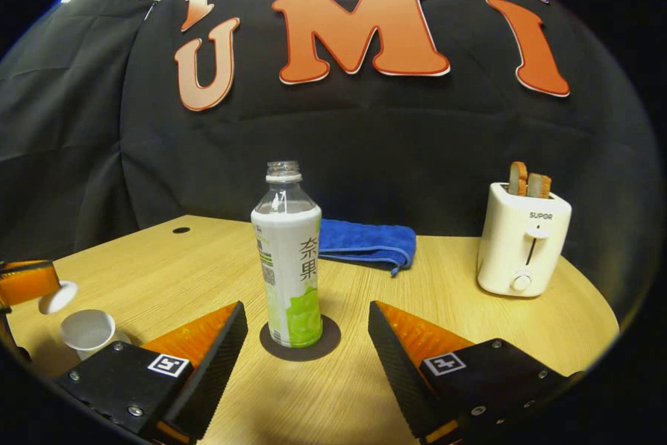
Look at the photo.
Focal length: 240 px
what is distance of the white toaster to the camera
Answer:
It's about 221 millimeters away.
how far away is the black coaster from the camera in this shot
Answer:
It's about 199 millimeters away.
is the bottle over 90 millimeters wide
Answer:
no
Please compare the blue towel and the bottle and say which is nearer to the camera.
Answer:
The bottle sits closer.
